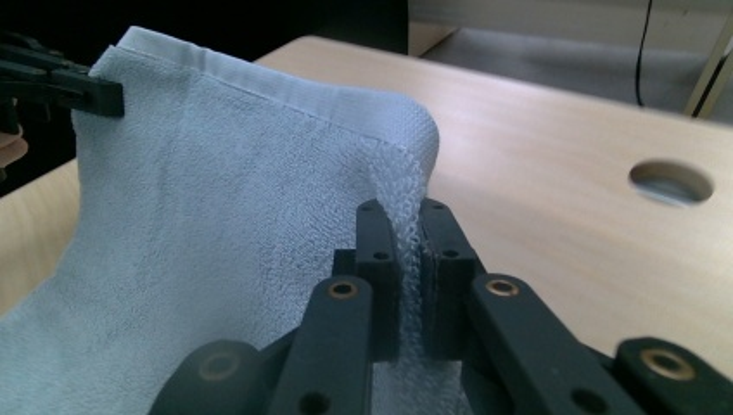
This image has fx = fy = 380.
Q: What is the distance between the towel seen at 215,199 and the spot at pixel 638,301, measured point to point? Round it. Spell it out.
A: twenty-five centimetres
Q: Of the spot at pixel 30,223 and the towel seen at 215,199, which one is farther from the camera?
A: the spot at pixel 30,223
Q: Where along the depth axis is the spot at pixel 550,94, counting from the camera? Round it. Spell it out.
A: thirty-eight centimetres
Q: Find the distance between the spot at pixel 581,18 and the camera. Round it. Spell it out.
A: one hundred eighteen centimetres
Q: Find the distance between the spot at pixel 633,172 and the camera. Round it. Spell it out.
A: twenty-eight centimetres
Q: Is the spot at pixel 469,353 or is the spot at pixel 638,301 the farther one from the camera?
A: the spot at pixel 638,301
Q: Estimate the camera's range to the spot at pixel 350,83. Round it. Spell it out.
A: forty-eight centimetres
